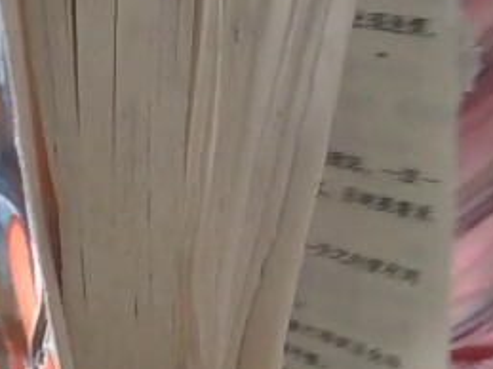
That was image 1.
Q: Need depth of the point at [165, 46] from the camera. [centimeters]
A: 8 cm
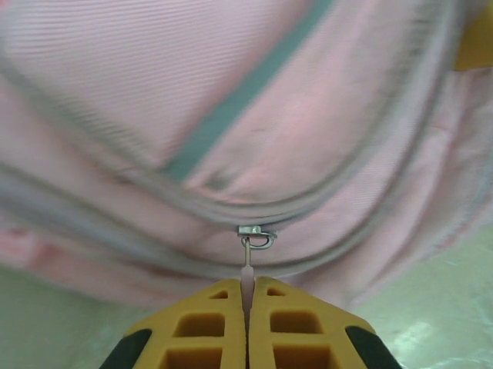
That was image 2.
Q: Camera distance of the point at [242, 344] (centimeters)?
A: 6 cm
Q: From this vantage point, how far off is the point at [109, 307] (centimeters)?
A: 18 cm
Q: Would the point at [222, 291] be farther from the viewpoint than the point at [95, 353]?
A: no
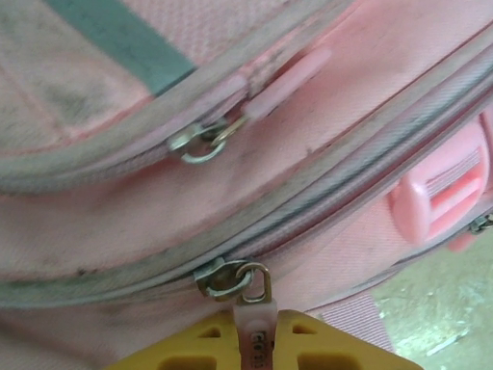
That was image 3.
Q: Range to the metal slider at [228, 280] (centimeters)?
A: 10 cm
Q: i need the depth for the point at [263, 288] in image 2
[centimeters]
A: 8 cm
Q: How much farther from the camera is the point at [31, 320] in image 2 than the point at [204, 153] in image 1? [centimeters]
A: 9 cm
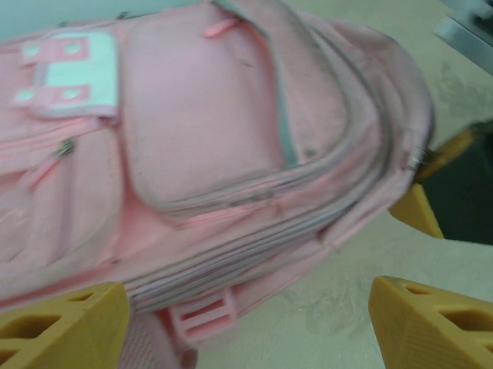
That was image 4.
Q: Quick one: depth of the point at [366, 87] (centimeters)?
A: 21 cm
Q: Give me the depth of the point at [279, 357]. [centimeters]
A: 23 cm
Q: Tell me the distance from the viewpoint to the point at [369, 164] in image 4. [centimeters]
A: 18 cm
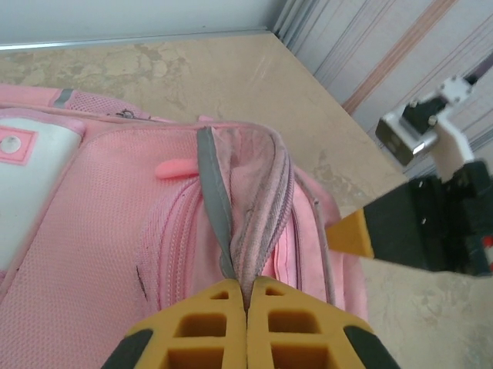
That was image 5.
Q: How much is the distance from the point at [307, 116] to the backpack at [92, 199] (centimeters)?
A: 44 cm
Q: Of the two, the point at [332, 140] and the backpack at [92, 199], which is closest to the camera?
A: the backpack at [92, 199]
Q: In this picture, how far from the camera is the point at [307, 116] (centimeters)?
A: 57 cm
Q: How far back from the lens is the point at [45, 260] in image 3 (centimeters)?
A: 10 cm
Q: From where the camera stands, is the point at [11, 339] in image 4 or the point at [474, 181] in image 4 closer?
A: the point at [11, 339] in image 4
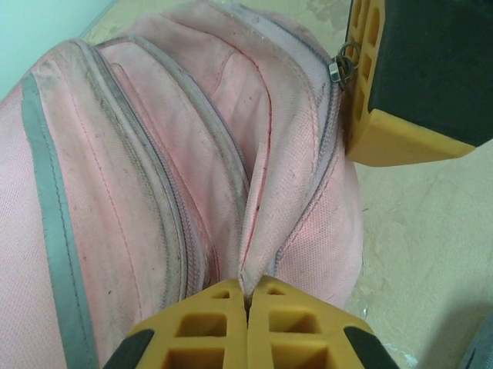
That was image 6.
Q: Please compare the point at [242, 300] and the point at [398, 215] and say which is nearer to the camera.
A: the point at [242, 300]
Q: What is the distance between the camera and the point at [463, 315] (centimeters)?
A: 19 cm
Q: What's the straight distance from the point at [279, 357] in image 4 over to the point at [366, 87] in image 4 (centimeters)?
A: 21 cm
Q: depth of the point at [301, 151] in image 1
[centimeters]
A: 10 cm
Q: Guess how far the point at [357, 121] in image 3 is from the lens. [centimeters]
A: 9 cm
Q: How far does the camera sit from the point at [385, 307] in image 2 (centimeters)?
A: 20 cm
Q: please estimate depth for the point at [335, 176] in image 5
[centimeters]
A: 51 cm
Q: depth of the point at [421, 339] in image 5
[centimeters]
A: 40 cm
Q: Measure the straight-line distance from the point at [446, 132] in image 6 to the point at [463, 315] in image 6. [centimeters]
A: 16 cm
